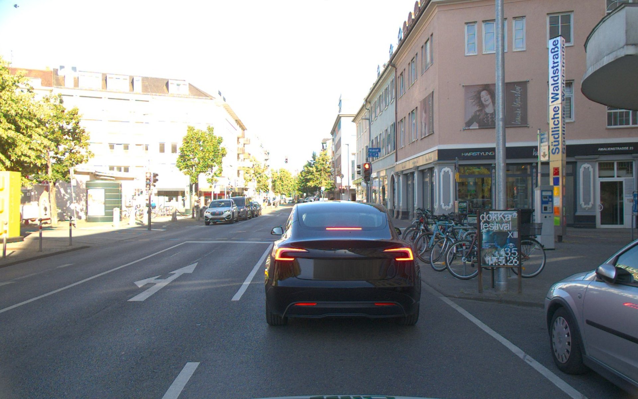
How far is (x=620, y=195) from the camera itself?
26145 mm

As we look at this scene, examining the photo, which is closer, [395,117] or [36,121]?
[36,121]

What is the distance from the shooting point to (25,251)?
54.5 feet

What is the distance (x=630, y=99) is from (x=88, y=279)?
42.7 ft

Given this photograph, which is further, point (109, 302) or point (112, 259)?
point (112, 259)

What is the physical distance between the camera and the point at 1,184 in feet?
62.1

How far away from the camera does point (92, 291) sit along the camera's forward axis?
916 centimetres

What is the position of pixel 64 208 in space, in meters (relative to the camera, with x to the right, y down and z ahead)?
(-19.49, 0.89, 40.27)

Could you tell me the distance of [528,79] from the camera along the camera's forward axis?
26.1 metres

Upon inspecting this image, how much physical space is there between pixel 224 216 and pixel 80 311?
27083 mm

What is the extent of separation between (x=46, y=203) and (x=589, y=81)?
108 ft

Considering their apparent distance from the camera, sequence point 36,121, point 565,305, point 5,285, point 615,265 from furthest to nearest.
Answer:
point 36,121
point 5,285
point 565,305
point 615,265

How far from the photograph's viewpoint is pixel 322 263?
570 cm

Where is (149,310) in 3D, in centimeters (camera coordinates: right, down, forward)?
(-235, 146, 721)

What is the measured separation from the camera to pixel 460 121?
27.1 metres

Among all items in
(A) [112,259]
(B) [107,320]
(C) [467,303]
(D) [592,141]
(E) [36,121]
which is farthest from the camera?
(D) [592,141]

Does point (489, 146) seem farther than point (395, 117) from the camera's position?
No

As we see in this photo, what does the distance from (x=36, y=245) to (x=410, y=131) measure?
2354 centimetres

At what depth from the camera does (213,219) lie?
1354 inches

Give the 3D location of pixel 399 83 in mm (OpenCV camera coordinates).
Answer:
(5473, -7766, 38946)

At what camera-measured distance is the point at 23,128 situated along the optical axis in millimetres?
21274

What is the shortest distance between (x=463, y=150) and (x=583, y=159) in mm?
5515

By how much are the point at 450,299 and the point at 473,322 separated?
4.81 feet
